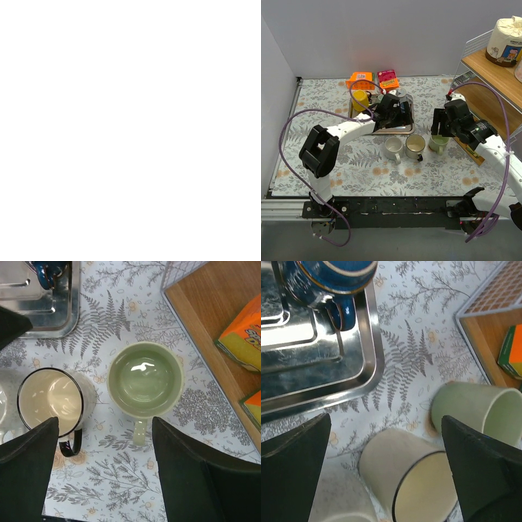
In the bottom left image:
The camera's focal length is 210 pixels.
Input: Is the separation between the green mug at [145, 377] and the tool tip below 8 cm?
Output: no
